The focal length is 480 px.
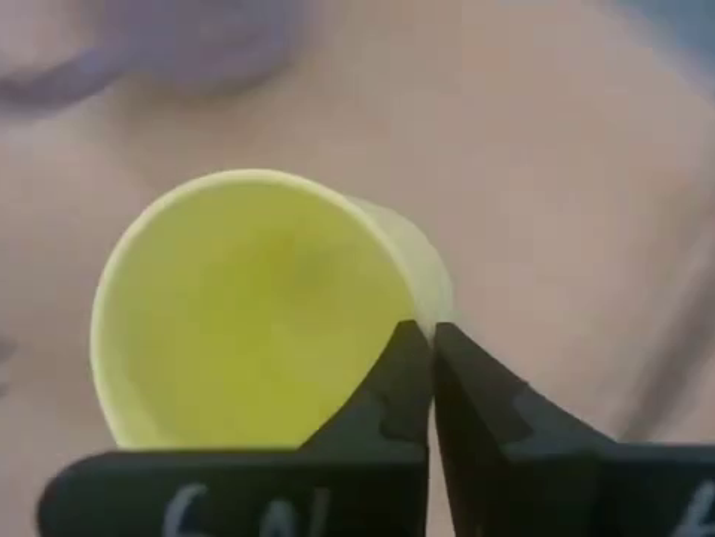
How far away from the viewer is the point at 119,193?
34.5 cm

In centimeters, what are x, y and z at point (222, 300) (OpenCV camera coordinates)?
(-4.1, 1.0, 15.0)

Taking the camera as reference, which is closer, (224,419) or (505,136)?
(224,419)

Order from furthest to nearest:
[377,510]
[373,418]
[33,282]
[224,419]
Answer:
[33,282]
[224,419]
[373,418]
[377,510]

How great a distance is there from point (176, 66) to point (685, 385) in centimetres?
44.4

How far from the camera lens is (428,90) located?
14.42 inches

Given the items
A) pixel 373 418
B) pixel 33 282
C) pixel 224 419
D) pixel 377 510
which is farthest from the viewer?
pixel 33 282

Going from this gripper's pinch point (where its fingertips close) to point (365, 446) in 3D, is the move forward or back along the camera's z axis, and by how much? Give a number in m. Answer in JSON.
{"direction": "back", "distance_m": 0.051}

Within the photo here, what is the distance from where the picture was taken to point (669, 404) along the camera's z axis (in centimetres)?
34.4

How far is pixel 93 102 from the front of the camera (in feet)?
1.156

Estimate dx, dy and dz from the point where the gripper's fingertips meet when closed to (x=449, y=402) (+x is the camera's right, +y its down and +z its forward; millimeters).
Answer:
(-1, 6, -22)

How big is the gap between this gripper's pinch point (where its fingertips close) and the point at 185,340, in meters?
0.075

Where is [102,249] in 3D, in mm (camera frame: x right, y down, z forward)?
(-172, -13, 339)

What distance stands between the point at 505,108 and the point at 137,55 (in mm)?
275

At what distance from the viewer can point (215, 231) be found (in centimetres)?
13.5

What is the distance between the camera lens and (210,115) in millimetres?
355

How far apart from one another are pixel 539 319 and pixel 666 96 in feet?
0.707

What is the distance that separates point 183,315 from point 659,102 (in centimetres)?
40.4

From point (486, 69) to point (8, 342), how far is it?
387 mm

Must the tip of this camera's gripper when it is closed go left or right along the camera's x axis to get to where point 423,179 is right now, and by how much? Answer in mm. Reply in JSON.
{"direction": "right", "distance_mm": 32}

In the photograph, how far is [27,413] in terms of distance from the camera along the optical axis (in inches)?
12.70

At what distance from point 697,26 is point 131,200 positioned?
0.471 m

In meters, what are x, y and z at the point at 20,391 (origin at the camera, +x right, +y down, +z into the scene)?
(-0.216, 0.079, 0.324)

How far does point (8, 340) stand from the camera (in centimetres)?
32.8

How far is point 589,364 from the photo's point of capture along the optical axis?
345 millimetres

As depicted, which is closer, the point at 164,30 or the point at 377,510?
the point at 377,510

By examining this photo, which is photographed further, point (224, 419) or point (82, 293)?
point (82, 293)
